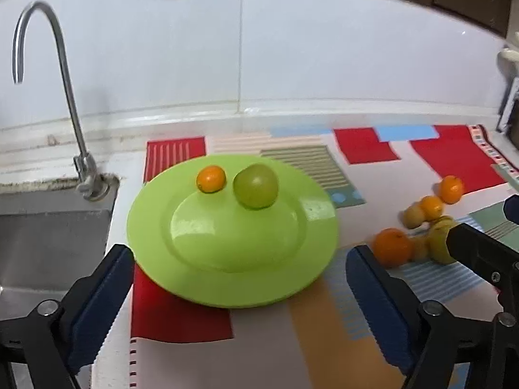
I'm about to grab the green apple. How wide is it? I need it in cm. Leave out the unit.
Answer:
5.0
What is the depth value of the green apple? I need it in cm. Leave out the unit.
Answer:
30.7
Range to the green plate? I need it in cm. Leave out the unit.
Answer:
25.2
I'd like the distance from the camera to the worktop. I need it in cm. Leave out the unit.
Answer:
17.4
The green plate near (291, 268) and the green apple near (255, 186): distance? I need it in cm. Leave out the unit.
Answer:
9.6
